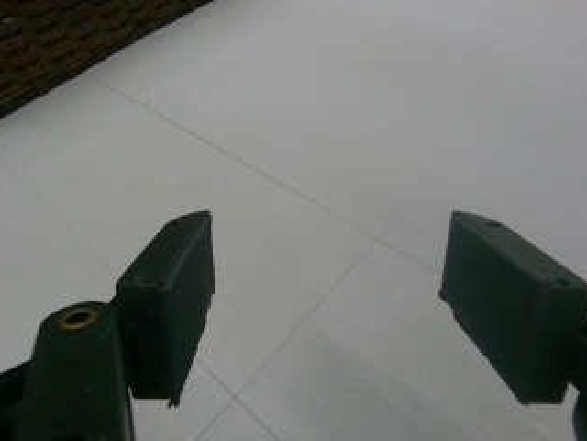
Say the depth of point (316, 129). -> Depth: 243 mm.
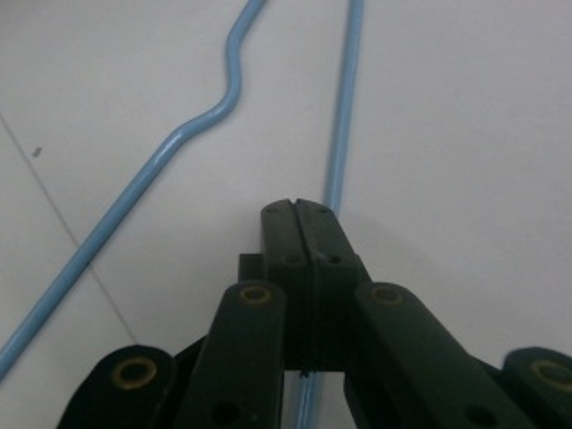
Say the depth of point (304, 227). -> Depth: 86 mm.
